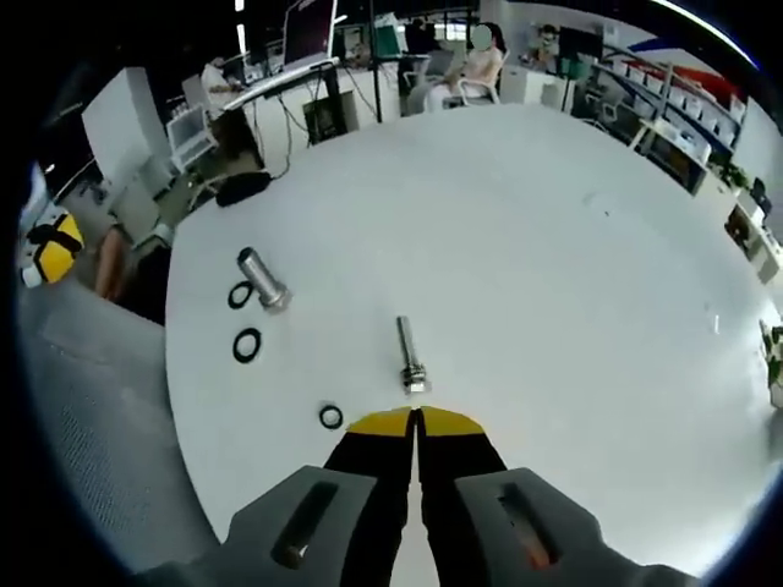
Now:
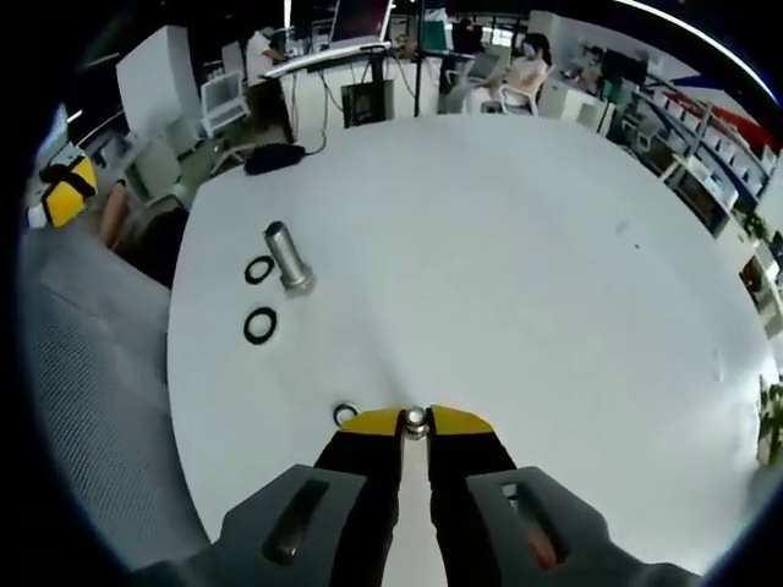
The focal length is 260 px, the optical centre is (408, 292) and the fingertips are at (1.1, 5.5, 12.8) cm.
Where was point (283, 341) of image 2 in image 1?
[268, 357]
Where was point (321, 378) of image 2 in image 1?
[305, 385]
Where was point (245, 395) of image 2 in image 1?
[241, 411]
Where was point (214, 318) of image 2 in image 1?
[206, 343]
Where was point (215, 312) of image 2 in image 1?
[207, 337]
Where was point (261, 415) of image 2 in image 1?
[257, 427]
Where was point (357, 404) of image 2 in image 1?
[341, 404]
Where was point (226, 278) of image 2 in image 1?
[212, 306]
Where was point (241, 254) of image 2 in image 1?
[223, 283]
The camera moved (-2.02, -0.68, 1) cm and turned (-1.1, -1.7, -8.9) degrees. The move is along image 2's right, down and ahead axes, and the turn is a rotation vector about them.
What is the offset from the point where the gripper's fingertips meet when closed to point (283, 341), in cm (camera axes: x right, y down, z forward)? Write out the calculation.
Match in image 1: (268, 357)
Lens distortion: too large to triangulate
Estimated depth ≈ 18.7 cm
Right of the camera ≈ -10.0 cm
Down from the camera ≈ 4.0 cm
From the fingertips = (right, down, depth) − fingertips = (-10.0, 4.0, 18.7) − (1.1, 5.5, 12.8) = (-11.1, -1.5, 5.9) cm
If I closed now, would that point be between the fingertips? no
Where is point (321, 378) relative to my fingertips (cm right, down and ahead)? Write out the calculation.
Match in image 1: (305, 385)
Lens distortion: too large to triangulate
Estimated depth ≈ 17.2 cm
Right of the camera ≈ -6.3 cm
Down from the camera ≈ 6.2 cm
From the fingertips = (right, down, depth) − fingertips = (-6.3, 6.2, 17.2) − (1.1, 5.5, 12.8) = (-7.4, 0.7, 4.4) cm
If I closed now, would that point be between the fingertips? no
